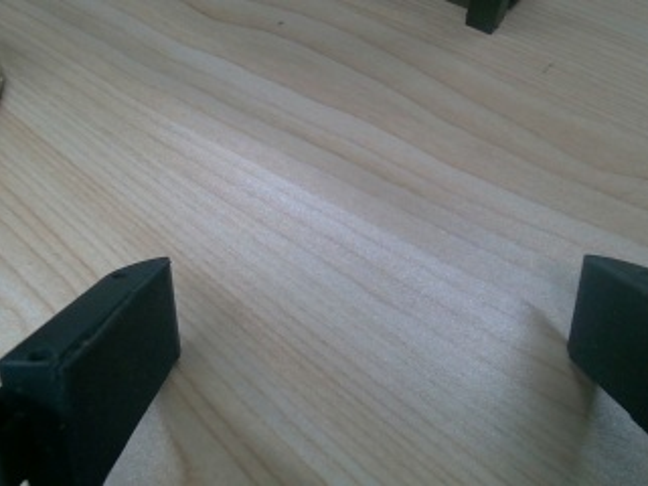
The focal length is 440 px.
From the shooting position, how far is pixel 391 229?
93 mm

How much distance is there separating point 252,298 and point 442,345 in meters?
0.04

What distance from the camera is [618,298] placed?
0.201 ft

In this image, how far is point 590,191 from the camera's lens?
9.6cm

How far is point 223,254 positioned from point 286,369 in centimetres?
2.7

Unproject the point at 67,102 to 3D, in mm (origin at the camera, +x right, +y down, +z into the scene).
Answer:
(-66, -36, 113)

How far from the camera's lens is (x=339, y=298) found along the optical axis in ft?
0.28

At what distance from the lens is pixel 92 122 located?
0.11 metres

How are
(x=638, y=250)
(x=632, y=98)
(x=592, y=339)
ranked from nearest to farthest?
(x=592, y=339) → (x=638, y=250) → (x=632, y=98)

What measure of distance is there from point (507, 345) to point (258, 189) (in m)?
0.06

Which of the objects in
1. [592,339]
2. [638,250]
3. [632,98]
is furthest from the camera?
[632,98]

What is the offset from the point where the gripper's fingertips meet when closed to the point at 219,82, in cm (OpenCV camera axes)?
(-3.7, -4.9, 0.3)

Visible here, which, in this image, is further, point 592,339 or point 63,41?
point 63,41

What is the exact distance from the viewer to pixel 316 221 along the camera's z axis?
94 millimetres

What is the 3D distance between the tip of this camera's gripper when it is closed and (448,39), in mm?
68

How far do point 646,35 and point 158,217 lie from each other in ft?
0.46

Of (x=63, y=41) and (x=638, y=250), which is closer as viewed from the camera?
(x=638, y=250)

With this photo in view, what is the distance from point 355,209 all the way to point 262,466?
0.172 feet

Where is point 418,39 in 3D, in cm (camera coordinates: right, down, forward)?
(2.6, -5.7, 12.2)

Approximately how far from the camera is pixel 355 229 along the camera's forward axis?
9.3 centimetres

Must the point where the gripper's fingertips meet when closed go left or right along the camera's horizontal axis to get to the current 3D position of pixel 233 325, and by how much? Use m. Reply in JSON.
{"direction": "left", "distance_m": 0.027}

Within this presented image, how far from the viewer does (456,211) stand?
9.5 cm

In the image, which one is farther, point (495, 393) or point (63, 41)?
point (63, 41)

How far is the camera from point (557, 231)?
0.300 feet

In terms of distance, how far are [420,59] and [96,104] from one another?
8.5cm

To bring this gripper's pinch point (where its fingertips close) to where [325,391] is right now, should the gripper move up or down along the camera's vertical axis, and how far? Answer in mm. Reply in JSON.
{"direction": "down", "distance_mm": 19}

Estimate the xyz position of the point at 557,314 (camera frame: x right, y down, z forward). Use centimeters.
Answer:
(4.4, 1.4, 8.3)
